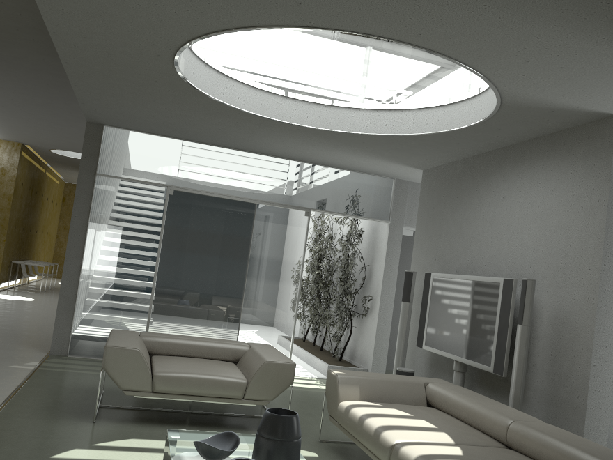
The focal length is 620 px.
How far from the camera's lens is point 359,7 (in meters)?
3.23

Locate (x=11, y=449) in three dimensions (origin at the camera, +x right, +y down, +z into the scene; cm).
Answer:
(-179, 133, 377)

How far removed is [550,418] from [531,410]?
23cm

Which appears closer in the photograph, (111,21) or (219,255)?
(111,21)

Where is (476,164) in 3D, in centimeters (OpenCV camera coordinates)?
(170, -65, 618)

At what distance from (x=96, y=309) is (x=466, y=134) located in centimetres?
457

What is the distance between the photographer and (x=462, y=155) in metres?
6.32

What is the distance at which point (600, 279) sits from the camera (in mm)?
4268

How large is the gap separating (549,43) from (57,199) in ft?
63.3

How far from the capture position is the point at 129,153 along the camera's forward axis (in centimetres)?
734

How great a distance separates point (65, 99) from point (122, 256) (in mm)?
3019

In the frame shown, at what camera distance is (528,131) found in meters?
5.10

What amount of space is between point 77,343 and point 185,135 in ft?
8.86

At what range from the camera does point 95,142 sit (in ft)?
23.8

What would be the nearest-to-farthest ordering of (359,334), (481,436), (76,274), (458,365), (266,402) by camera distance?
(481,436) → (266,402) → (458,365) → (76,274) → (359,334)

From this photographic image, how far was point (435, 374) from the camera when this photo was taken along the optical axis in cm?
635

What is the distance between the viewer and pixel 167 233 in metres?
7.38

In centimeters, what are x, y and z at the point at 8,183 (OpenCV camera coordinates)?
(-648, -101, 1357)

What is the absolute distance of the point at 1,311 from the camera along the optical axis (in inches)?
409

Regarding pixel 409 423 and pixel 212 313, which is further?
pixel 212 313

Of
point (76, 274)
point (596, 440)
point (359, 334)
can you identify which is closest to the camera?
point (596, 440)

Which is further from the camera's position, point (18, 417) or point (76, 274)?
point (76, 274)

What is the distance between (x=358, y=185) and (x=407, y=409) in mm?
4117
